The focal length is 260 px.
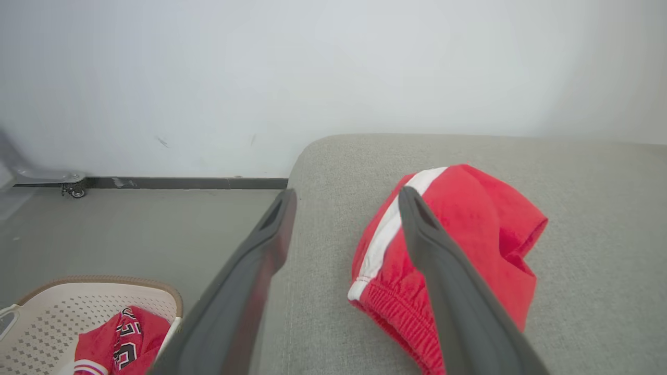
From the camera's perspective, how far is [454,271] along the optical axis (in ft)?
0.23

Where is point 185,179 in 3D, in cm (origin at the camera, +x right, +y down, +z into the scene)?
(-49.8, -2.5, 87.3)

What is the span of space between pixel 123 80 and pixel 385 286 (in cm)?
83.0

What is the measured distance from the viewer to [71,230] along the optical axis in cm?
73.1

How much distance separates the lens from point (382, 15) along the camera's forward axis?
0.57 m

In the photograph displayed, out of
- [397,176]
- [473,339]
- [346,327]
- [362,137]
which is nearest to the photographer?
[473,339]

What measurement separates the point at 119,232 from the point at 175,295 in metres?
0.46

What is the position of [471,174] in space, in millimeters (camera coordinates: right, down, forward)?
(126, -11, 236)

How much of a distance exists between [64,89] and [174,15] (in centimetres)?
39.6

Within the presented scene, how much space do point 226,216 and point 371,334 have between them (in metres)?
0.69

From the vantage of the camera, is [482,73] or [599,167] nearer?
[599,167]

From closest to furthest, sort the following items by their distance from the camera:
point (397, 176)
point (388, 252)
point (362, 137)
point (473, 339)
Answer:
point (473, 339) → point (388, 252) → point (397, 176) → point (362, 137)

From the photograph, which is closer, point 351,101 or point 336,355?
point 336,355

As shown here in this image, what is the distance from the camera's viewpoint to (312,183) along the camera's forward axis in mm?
384

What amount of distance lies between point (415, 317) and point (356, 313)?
0.09 meters

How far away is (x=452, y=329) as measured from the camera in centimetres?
6.3

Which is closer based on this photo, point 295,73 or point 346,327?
point 346,327

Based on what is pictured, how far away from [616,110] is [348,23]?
82.3 cm

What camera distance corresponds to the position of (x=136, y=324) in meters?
0.48

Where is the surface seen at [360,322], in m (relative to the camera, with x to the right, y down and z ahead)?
(0.024, 0.117, 0.224)

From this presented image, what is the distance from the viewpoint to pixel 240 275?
0.224 feet

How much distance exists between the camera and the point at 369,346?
0.686 feet

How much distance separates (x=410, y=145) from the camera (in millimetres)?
448
